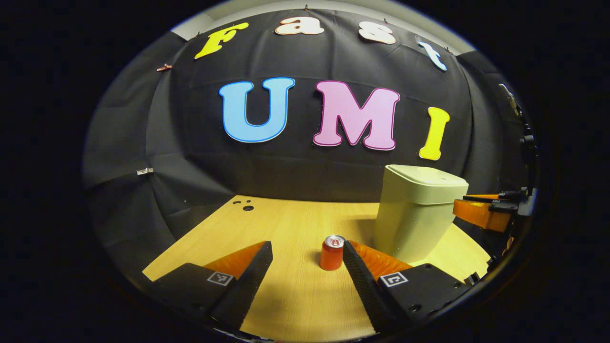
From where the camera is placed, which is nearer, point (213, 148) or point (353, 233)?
point (353, 233)

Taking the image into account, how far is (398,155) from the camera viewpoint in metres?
0.578

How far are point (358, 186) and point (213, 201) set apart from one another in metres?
0.768

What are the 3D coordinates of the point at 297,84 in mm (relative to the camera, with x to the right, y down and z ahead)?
(-34, -422, 512)

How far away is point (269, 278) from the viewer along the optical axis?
11.66 inches

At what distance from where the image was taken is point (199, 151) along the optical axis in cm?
63.3

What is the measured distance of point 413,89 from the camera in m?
0.425

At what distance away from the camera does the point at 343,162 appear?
2.067 ft

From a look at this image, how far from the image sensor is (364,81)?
0.478m

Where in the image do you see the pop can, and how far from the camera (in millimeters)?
[332, 253], 305 millimeters

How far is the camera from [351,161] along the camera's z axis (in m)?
0.624

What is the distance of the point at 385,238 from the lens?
0.333 meters

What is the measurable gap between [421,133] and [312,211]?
62.5 cm

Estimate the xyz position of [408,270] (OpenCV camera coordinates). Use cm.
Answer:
(7.0, 7.3, 6.6)

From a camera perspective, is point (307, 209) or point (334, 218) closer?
point (334, 218)

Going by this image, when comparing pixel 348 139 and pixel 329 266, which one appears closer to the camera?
pixel 329 266

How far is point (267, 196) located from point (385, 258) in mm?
692

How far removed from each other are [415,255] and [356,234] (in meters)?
0.240
